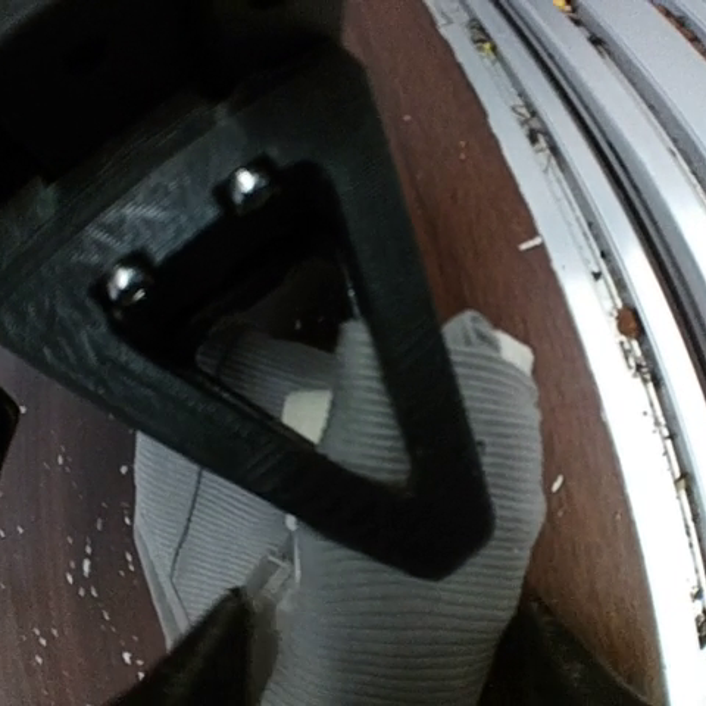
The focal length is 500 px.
- If the gripper's fingertips can go 69 mm, is the metal rail @ (661, 294) close enough to reach in a straight line? Answer yes or no.
- no
- Using the underwear @ (481, 441) as the origin, is the metal rail @ (661, 294) up or down along the image's vertical axis?
- up
- To avoid the underwear @ (481, 441), does the gripper go right or left?
- left
